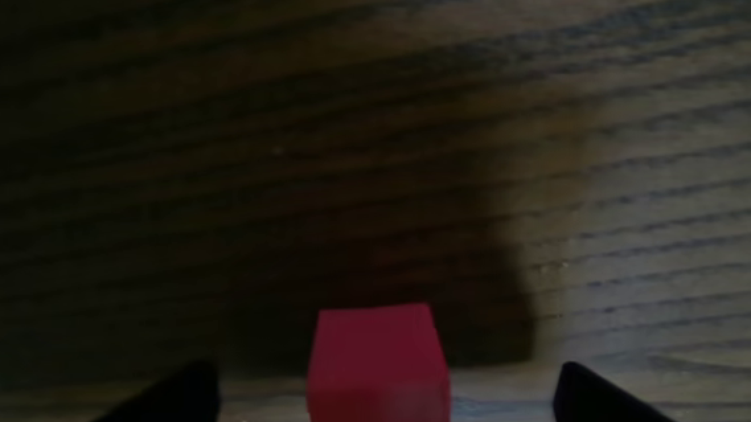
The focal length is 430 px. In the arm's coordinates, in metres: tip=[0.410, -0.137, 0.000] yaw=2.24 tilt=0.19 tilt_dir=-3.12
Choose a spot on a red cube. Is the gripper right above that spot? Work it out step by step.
Red cube: pixel (378, 384)
Spot straight below the gripper: (381, 387)
Error right in the picture ≈ -0.001 m
Error up in the picture ≈ 0.015 m
Picture right, in the arm's axes = (cos(yaw), sin(yaw)) = (cos(2.24), sin(2.24)) = (-0.620, 0.784)
Picture up, in the arm's axes = (-sin(yaw), cos(yaw)) = (-0.784, -0.620)
Move = error right * picture right + error up * picture up = -0.001 * (-0.620, 0.784) + 0.015 * (-0.784, -0.620) = (-0.011, -0.010) m
New position = tip + move = (0.410, -0.137) + (-0.011, -0.010) = (0.399, -0.147) m
Distance to move = sqrt((-0.011)^2 + (-0.010)^2) = 0.015 m
Lined up (within 0.02 m)? 0.015 < 0.02, so yes
